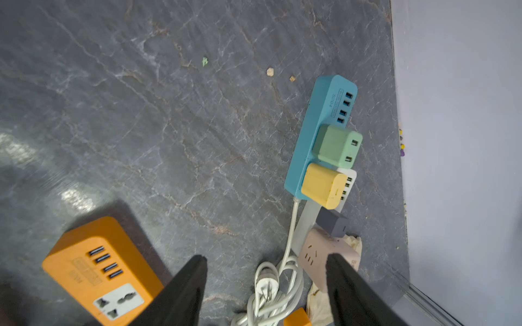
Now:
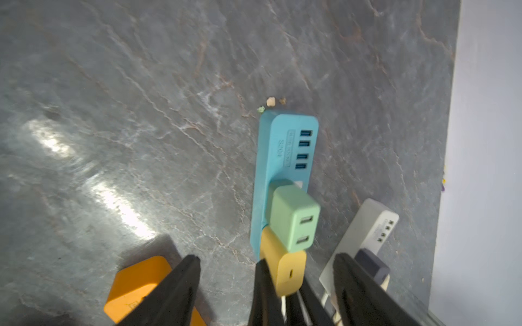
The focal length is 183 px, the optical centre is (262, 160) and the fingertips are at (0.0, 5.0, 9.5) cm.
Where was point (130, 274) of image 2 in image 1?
[75, 233]
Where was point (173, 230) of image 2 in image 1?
[121, 187]
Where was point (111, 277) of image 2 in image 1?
[55, 240]
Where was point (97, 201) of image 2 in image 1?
[29, 153]
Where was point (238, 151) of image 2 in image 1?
[182, 103]
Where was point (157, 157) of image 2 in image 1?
[93, 106]
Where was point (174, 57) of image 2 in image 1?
[101, 0]
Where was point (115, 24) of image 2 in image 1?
out of view
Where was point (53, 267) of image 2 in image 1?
out of view
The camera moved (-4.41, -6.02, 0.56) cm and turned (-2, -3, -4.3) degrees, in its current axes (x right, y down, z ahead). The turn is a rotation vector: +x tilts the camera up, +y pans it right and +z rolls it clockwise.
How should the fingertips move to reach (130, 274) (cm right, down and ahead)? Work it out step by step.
Match in image 1: (75, 233)
Lens distortion: small
Corrected for the turn = (75, 233) rotated by (2, 3, 4.3) degrees = (91, 209)
Shift in y = 209 − 274 = -65 px
Pixels from centre = 209 − 160 = 49 px
Depth = (focal length × move down − pixels from centre × move ahead) ÷ shift = (183 × (-6.02) − 49 × 0.56) ÷ (-65) = (-1101.66 − 27.44) ÷ (-65) = -1129.1 ÷ (-65) = 17.4 cm
Right of the camera ≈ -12.6 cm
Down from the camera ≈ 10.1 cm
From the fingertips = (right, down, depth) − fingertips = (-12.6, 10.1, 17.4) − (0.0, 5.0, 9.5) = (-12.6, 5.1, 7.9) cm
Between the fingers? no
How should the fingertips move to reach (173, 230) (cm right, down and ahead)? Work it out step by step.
Match in image 1: (121, 187)
Lens distortion: small
Corrected for the turn = (121, 187) rotated by (2, 3, 4.3) degrees = (135, 170)
Shift in y = 170 − 230 = -60 px
Pixels from centre = 170 − 160 = 10 px
Depth = (focal length × move down − pixels from centre × move ahead) ÷ shift = (183 × (-6.02) − 10 × 0.56) ÷ (-60) = (-1101.66 − 5.6) ÷ (-60) = -1107.26 ÷ (-60) = 18.5 cm
Right of the camera ≈ -9.0 cm
Down from the camera ≈ 6.6 cm
From the fingertips = (right, down, depth) − fingertips = (-9.0, 6.6, 18.5) − (0.0, 5.0, 9.5) = (-9.0, 1.6, 9.0) cm
Between the fingers? no
